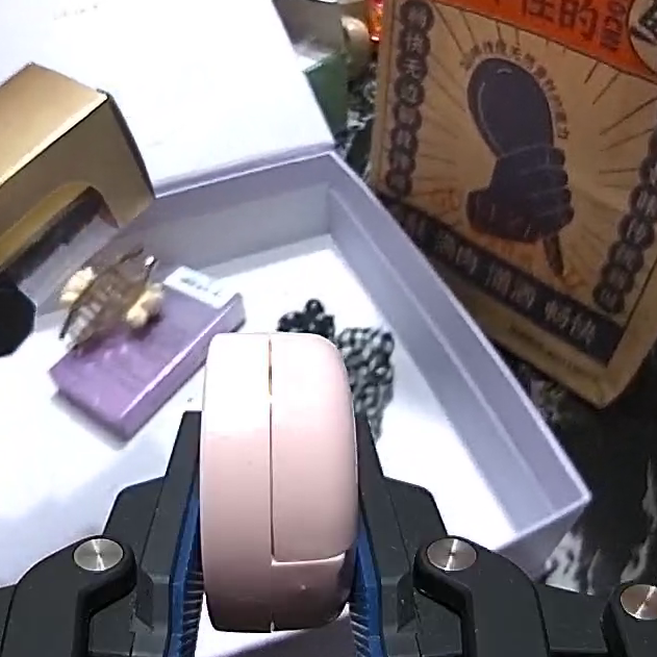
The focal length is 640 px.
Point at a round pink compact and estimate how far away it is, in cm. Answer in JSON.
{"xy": [278, 431], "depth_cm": 8.2}
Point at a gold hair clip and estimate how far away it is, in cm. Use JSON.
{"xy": [117, 295], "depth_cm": 29.3}
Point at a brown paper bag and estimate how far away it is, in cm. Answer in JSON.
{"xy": [585, 13], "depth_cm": 18.9}
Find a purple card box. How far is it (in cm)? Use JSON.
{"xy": [128, 375], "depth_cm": 28.2}
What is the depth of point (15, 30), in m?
0.344
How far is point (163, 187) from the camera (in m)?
0.318
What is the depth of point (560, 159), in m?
0.228
